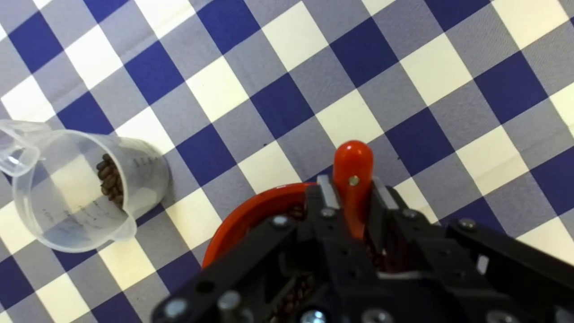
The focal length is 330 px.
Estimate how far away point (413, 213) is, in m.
0.131
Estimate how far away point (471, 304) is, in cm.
7.6
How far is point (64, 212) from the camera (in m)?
0.255
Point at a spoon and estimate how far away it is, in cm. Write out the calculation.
Location: (353, 163)
Edge pixels: (336, 188), (370, 191)
Span in pixels = √((370 - 336)² + (191 - 188)²) = 34 px
Actual span ≈ 1.6 cm
Depth = focal length × actual span / span in pixels = 330 × 1.6 / 34 = 15.5 cm
